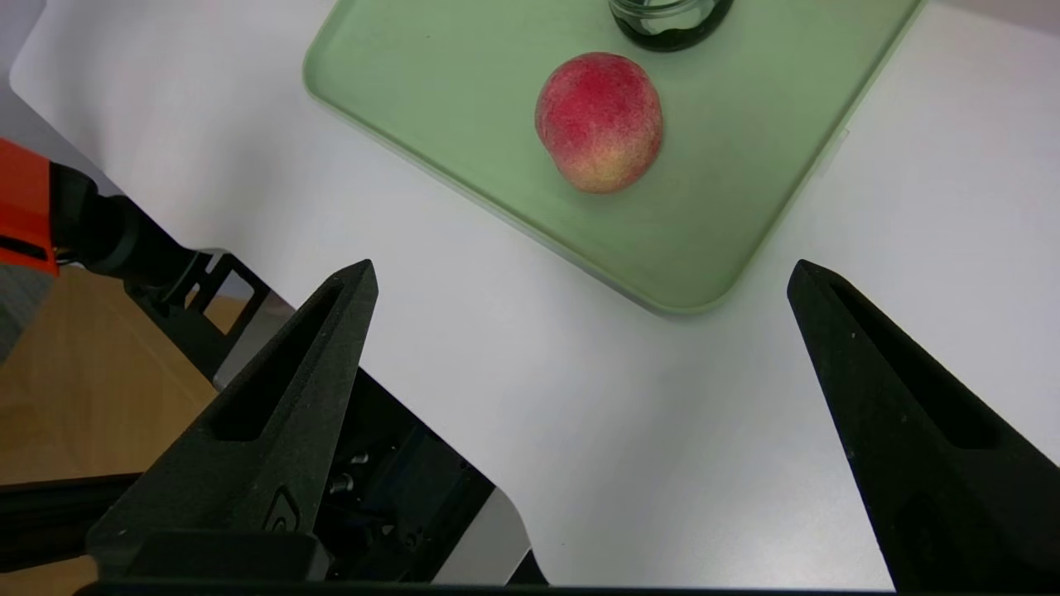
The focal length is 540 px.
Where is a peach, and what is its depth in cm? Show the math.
Pixel: (599, 121)
Opposite edges: (566, 62), (637, 180)
Size in the image = √((637 - 566)² + (180 - 62)²) = 138 px
Actual size ≈ 7.4 cm
Distance from the camera = focal length × actual size / size in the image = 540 × 7.4 / 138 = 29.0 cm
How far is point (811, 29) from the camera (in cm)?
31.4
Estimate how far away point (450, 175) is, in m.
0.379
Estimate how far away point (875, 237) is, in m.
0.284
